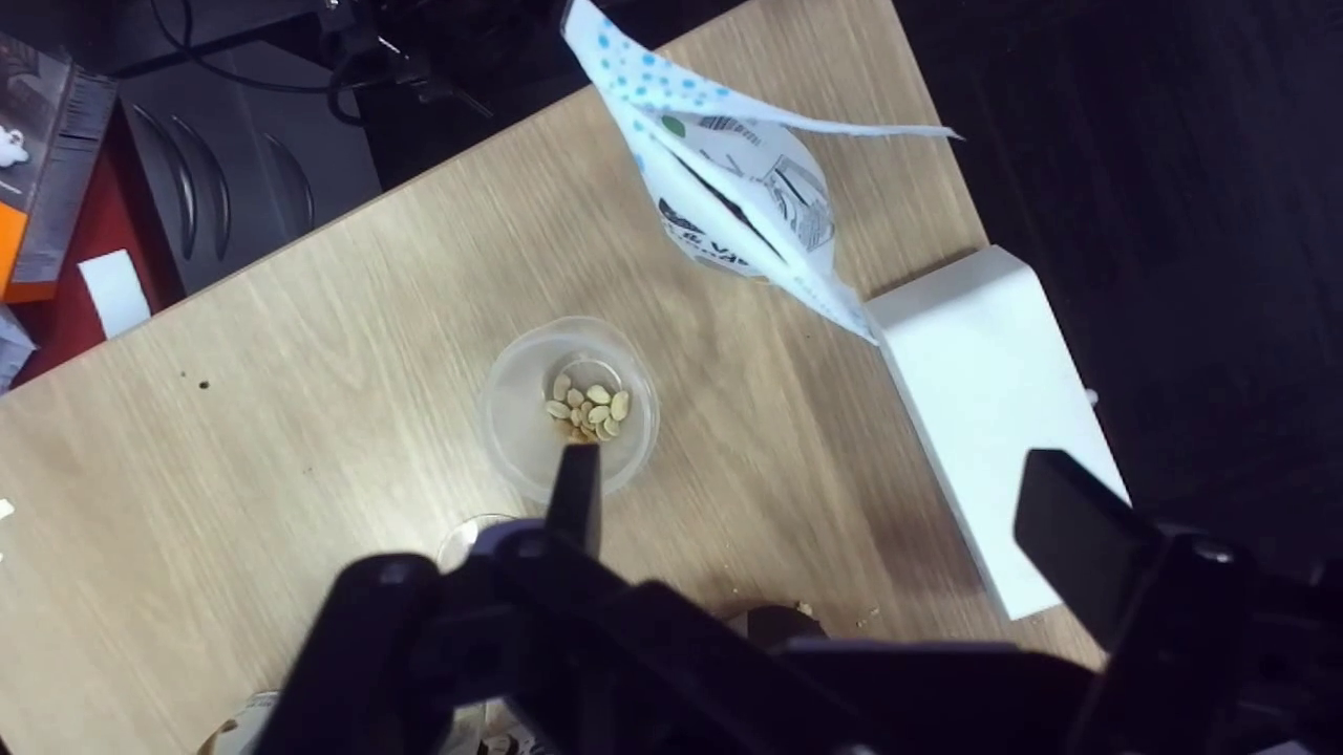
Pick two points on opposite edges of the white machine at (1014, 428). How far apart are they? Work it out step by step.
Actual size: about 8.4 cm
Edges: (932, 466), (1093, 393)
Size in pixels = sqrt((1093 - 932)^2 + (466 - 393)^2) = 177 px
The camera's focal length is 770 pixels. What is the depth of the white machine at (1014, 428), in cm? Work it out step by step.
Depth = focal length * actual size / size in pixels = 770 * 8.4 / 177 = 36.5 cm
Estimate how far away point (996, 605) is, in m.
0.419
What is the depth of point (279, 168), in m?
0.825
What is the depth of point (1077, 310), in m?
1.151
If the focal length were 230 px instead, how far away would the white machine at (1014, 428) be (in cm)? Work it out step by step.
Depth = focal length * actual size / size in pixels = 230 * 8.4 / 177 = 10.9 cm
